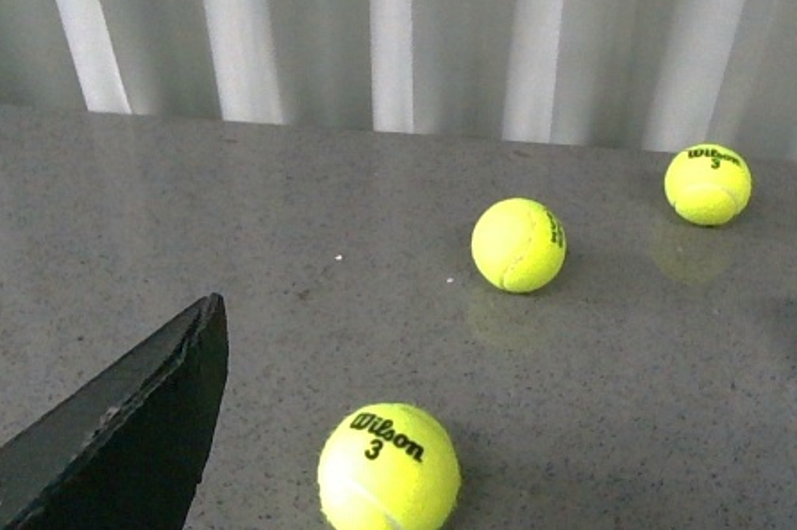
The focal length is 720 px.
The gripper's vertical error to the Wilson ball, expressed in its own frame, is 20.6 centimeters down.
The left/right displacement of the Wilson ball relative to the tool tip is 3.5 centimeters to the left.
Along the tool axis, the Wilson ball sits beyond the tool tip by 13.1 centimeters.
